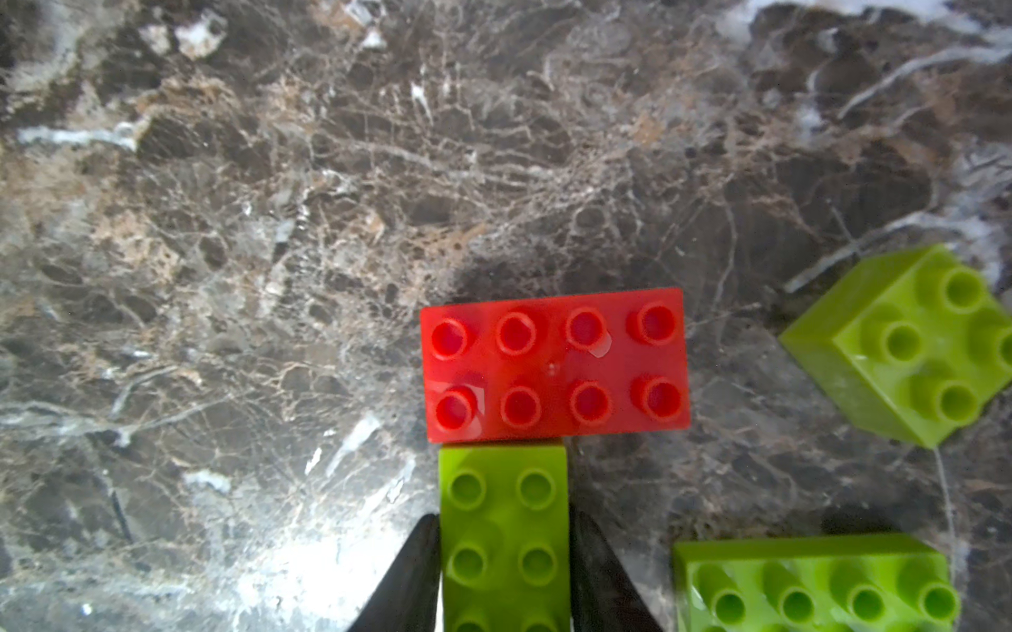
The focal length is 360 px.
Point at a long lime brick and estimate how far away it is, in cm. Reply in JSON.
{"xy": [504, 570], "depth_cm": 8.1}
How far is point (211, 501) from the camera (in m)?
0.112
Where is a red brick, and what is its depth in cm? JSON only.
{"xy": [553, 364], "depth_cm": 8.4}
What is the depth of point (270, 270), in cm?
11.1
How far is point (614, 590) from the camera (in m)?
0.066
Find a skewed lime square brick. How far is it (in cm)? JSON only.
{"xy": [903, 344], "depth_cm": 8.0}
